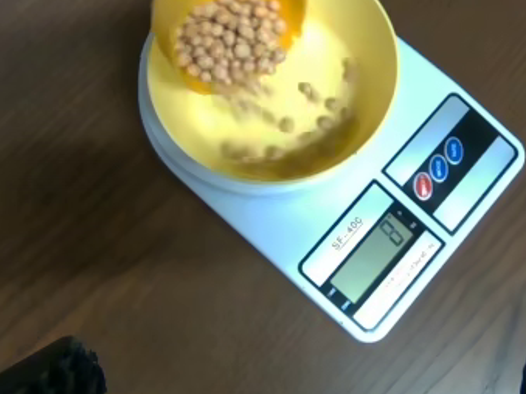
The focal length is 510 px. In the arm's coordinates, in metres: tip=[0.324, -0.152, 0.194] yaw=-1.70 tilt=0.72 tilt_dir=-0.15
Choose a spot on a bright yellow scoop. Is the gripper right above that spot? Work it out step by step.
Bright yellow scoop: pixel (239, 24)
Spot straight below the gripper: (306, 339)
Offset right in the picture ≈ -0.030 m
Offset up in the picture ≈ 0.130 m
Picture right, in the arm's axes = (cos(yaw), sin(yaw)) = (cos(-1.70), sin(-1.70)) = (-0.129, -0.992)
Picture up, in the arm's axes = (-sin(yaw), cos(yaw)) = (0.992, -0.129)
Move = offset right × picture right + offset up × picture up = -0.030 × (-0.129, -0.992) + 0.130 × (0.992, -0.129) = (0.133, 0.013) m
Goal = tip + move = (0.324, -0.152) + (0.133, 0.013) = (0.457, -0.139) m
Distance to move = √(0.133² + 0.013²) = 0.134 m
Lined up (within 0.02 m)? 0.134 ≥ 0.02, so no
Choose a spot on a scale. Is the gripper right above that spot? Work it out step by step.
Scale: pixel (425, 244)
Spot straight below the gripper: (306, 339)
Offset right in the picture ≈ 0.068 m
Offset up in the picture ≈ 0.053 m
Picture right, in the arm's axes = (cos(yaw), sin(yaw)) = (cos(-1.70), sin(-1.70)) = (-0.129, -0.992)
Picture up, in the arm's axes = (-sin(yaw), cos(yaw)) = (0.992, -0.129)
Move = offset right × picture right + offset up × picture up = 0.068 × (-0.129, -0.992) + 0.053 × (0.992, -0.129) = (0.044, -0.074) m
Goal = tip + move = (0.324, -0.152) + (0.044, -0.074) = (0.368, -0.226) m
Distance to move = √(0.044² + (-0.074)²) = 0.086 m
Lined up (within 0.02 m)? 0.086 ≥ 0.02, so no
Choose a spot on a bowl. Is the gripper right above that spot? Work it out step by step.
Bowl: pixel (366, 64)
Spot straight below the gripper: (306, 339)
Offset right in the picture ≈ 0.031 m
Offset up in the picture ≈ 0.143 m
Picture right, in the arm's axes = (cos(yaw), sin(yaw)) = (cos(-1.70), sin(-1.70)) = (-0.129, -0.992)
Picture up, in the arm's axes = (-sin(yaw), cos(yaw)) = (0.992, -0.129)
Move = offset right × picture right + offset up × picture up = 0.031 × (-0.129, -0.992) + 0.143 × (0.992, -0.129) = (0.138, -0.049) m
Goal = tip + move = (0.324, -0.152) + (0.138, -0.049) = (0.462, -0.201) m
Distance to move = √(0.138² + (-0.049)²) = 0.146 m
Lined up (within 0.02 m)? 0.146 ≥ 0.02, so no
